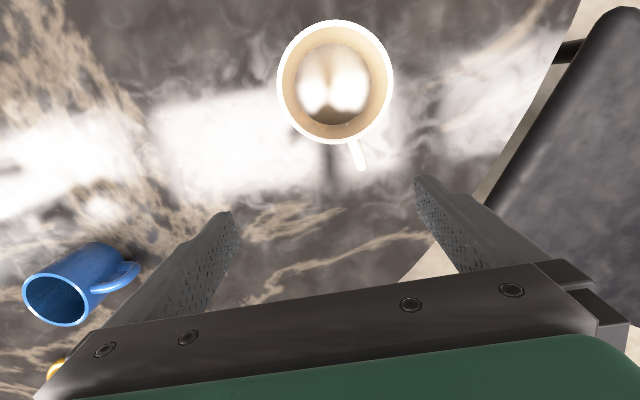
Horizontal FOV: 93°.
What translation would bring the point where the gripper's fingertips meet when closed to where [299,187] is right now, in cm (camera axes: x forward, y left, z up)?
(17.1, 2.6, 2.2)

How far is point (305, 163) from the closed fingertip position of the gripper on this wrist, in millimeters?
169

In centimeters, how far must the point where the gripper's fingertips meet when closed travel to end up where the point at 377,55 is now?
14.1

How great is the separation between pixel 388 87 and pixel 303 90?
0.351 feet

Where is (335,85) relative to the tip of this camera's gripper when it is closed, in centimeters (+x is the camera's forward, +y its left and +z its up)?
(12.5, -1.4, 12.4)

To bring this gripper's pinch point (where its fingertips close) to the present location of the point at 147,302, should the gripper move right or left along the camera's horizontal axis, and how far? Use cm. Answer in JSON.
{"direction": "left", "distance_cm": 6.2}

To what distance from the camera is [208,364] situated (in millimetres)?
61

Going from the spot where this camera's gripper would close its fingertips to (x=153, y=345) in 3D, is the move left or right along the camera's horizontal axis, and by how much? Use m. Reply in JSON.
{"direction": "left", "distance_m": 0.040}

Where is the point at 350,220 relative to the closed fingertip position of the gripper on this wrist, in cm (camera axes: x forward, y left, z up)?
(18.4, -3.5, -1.7)

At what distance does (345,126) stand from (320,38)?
81 mm

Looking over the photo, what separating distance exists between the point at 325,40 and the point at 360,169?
0.122 meters

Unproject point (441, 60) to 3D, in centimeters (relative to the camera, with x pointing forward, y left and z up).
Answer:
(30.6, -12.1, 13.9)

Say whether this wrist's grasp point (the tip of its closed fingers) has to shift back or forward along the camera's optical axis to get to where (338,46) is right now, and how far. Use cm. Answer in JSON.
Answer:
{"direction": "forward", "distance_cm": 11.3}

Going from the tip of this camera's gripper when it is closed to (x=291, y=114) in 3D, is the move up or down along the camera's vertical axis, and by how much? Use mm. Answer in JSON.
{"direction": "up", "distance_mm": 77}

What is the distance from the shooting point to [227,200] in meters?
0.364

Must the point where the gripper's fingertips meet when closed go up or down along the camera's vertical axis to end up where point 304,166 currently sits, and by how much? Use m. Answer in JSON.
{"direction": "up", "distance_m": 0.045}

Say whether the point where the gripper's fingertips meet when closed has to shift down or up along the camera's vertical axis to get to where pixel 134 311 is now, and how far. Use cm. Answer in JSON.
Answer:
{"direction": "down", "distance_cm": 3.0}

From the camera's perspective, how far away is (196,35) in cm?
30.3

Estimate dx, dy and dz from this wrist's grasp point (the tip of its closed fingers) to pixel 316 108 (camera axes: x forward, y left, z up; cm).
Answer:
(13.4, 0.6, 10.3)

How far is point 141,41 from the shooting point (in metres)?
0.306
